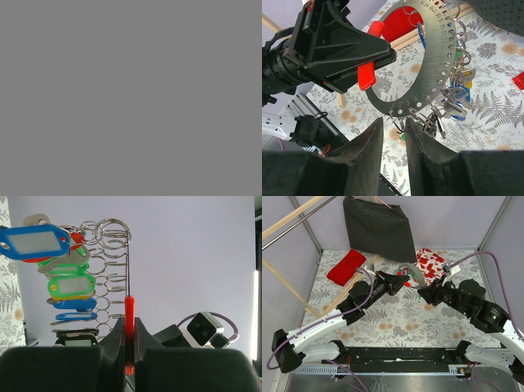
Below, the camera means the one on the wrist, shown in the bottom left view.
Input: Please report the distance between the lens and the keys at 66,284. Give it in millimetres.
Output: 188 millimetres
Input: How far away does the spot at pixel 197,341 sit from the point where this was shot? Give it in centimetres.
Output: 28.1 centimetres
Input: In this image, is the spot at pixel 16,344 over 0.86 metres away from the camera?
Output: no
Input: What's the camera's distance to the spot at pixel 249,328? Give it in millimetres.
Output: 756 millimetres
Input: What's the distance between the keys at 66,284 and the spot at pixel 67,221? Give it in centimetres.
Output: 60.1 centimetres
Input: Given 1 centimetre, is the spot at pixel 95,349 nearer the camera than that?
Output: no
